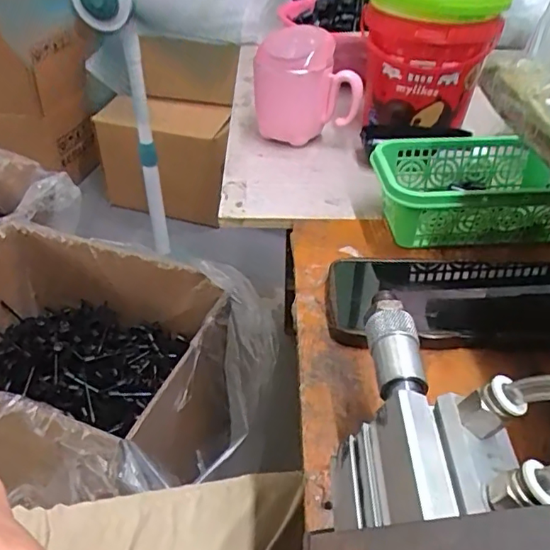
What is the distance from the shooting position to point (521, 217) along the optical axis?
1.316ft

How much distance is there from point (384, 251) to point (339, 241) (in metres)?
0.039

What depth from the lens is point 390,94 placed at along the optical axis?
533 mm

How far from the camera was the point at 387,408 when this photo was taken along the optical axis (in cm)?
19.8

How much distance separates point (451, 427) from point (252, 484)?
306 millimetres

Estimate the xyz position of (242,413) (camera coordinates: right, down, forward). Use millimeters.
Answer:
(-36, 152, 585)

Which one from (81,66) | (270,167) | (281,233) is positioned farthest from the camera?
(81,66)

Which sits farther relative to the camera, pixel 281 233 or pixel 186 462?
pixel 281 233

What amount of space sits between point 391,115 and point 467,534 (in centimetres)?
45.0

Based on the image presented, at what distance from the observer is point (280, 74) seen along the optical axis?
52.4 centimetres

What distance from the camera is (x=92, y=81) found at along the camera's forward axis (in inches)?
67.51

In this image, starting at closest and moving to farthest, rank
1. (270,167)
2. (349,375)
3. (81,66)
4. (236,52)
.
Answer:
1. (349,375)
2. (270,167)
3. (236,52)
4. (81,66)

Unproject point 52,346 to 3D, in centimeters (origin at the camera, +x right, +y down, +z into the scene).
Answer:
(-35.8, 11.6, 86.0)

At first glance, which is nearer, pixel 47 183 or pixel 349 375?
pixel 349 375

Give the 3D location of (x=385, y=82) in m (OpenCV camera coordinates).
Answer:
(0.108, -0.189, 0.525)

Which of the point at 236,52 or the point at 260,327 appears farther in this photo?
the point at 236,52

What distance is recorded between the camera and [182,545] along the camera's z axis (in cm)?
39.5

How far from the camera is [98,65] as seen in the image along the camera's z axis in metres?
1.676

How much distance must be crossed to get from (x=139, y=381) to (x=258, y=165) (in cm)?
45.8

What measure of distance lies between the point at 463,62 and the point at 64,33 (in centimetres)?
154.4

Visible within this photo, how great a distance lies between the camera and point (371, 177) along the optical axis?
497 millimetres

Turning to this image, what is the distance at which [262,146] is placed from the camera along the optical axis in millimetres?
563

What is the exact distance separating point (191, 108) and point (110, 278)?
2.792ft
